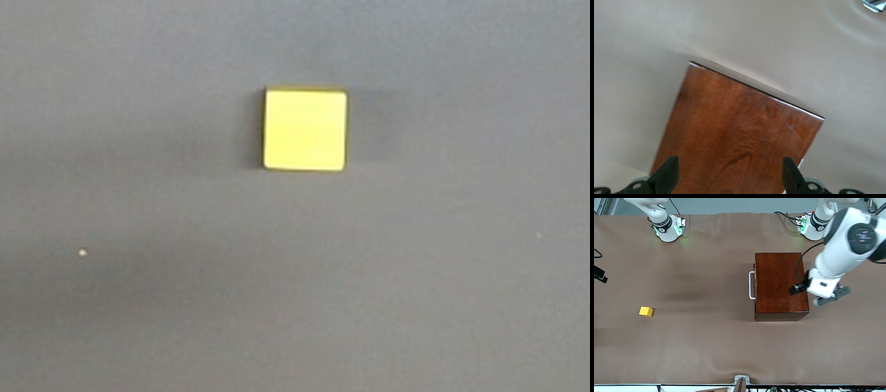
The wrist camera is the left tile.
the yellow block at column 304, row 129 width across (millimeters): 51
depth at the yellow block at column 304, row 129 (millimeters): 550
